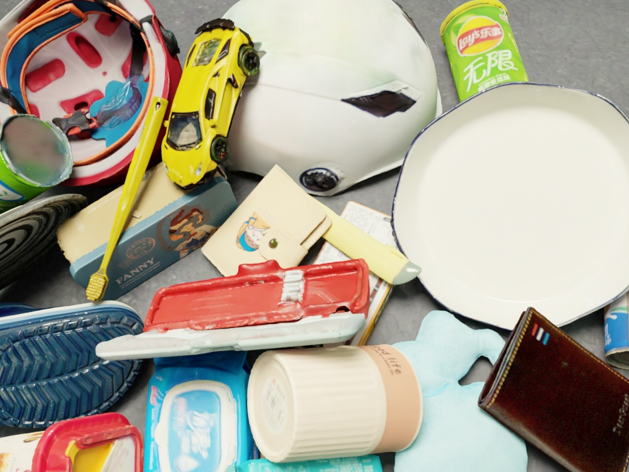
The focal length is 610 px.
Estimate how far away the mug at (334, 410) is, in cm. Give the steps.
Edges: (248, 409), (422, 395)
Physical size ≈ 13.6 cm
Apparent size = sqrt((422 - 248)^2 + (409 - 395)^2) = 175 px
Depth = focal length * physical size / apparent size = 610 * 13.6 / 175 = 47.4 cm
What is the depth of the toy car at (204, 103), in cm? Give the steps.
Edges: (236, 27), (178, 186)
Physical size ≈ 15.1 cm
Apparent size = sqrt((236 - 178)^2 + (186 - 27)^2) = 169 px
Depth = focal length * physical size / apparent size = 610 * 15.1 / 169 = 54.5 cm
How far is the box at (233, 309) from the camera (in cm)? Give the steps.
Edges: (98, 344), (364, 325)
Physical size ≈ 21.8 cm
Apparent size = sqrt((364 - 98)^2 + (344 - 325)^2) = 267 px
Depth = focal length * physical size / apparent size = 610 * 21.8 / 267 = 49.8 cm
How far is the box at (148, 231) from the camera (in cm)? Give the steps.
Edges: (70, 272), (225, 176)
Physical size ≈ 17.8 cm
Apparent size = sqrt((225 - 70)^2 + (272 - 176)^2) = 182 px
Depth = focal length * physical size / apparent size = 610 * 17.8 / 182 = 59.7 cm
